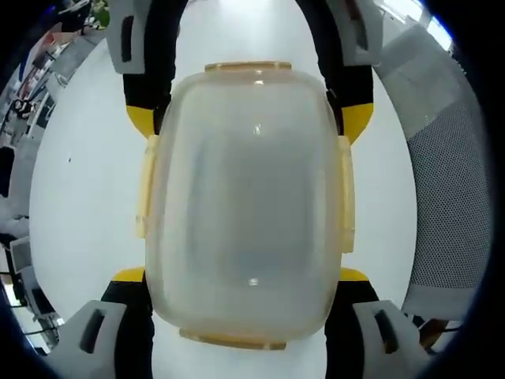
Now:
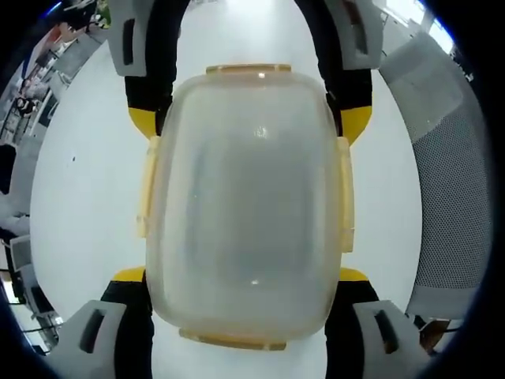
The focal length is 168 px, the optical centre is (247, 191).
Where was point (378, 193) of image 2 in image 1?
[368, 190]
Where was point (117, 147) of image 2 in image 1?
[111, 148]
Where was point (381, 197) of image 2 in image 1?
[371, 194]
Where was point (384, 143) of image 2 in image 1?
[375, 138]
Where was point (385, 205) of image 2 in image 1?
[376, 202]
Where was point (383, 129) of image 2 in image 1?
[374, 124]
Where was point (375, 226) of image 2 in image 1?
[365, 224]
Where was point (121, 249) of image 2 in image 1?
[115, 247]
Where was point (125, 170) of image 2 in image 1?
[118, 171]
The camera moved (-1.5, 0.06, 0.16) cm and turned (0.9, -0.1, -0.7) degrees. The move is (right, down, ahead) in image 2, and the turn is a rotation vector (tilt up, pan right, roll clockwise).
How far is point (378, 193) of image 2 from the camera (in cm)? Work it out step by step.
Match in image 1: (368, 190)
Lens distortion: too large to triangulate
Depth by eye ≈ 14.1 cm
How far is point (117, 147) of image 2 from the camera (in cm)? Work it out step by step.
Match in image 1: (111, 148)
Lens distortion: too large to triangulate
Depth by eye ≈ 18.1 cm
